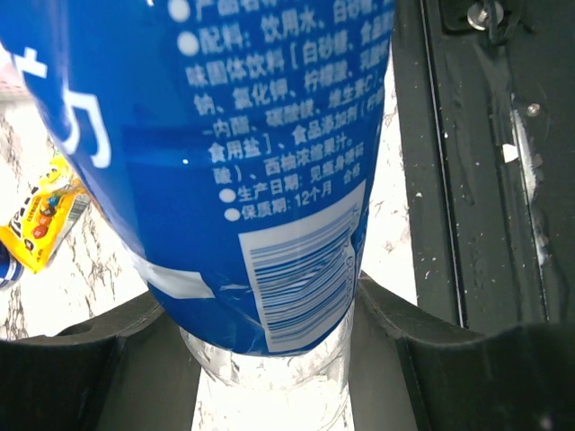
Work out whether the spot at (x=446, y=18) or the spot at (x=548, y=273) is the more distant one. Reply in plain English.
Between the spot at (x=446, y=18) and the spot at (x=548, y=273), the more distant from the lens is the spot at (x=446, y=18).

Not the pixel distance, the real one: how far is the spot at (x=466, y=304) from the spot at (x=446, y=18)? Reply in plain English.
A string stretched from the spot at (x=466, y=304) to the spot at (x=446, y=18) would measure 0.263 m.

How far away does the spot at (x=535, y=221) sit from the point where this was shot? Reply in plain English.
In this image, the depth of the spot at (x=535, y=221) is roughly 0.290 m.

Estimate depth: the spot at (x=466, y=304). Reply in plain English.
From where the picture was taken, the spot at (x=466, y=304) is about 0.293 m away.

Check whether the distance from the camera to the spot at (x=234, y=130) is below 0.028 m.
nope

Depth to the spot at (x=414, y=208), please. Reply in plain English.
The distance between the lens and the spot at (x=414, y=208) is 0.312 m.

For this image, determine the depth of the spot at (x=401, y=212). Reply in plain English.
The range from the camera to the spot at (x=401, y=212) is 0.309 m.

